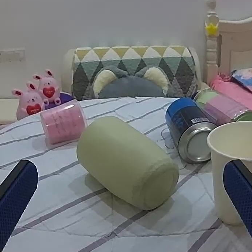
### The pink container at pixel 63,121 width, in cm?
7.1 centimetres

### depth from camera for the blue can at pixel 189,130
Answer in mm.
278 millimetres

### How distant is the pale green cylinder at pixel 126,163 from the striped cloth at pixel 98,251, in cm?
8.8 centimetres

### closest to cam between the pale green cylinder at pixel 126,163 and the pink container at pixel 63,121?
the pale green cylinder

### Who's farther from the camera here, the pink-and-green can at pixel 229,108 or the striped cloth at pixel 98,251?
the pink-and-green can

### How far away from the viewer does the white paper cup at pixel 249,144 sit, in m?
0.198 metres

